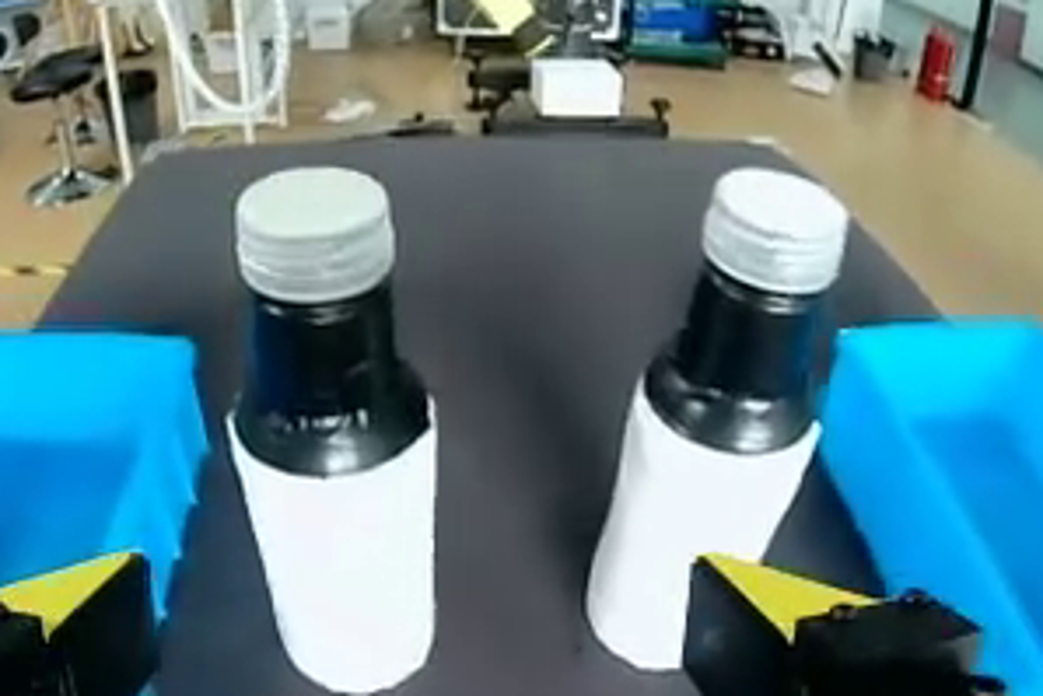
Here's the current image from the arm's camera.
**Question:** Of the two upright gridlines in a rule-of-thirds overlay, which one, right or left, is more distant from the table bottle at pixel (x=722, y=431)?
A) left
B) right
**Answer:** A)

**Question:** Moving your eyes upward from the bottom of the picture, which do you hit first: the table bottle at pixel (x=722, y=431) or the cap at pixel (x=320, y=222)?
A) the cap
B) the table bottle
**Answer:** B)

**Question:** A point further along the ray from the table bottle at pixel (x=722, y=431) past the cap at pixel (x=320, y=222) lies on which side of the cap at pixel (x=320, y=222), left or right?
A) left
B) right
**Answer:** A)

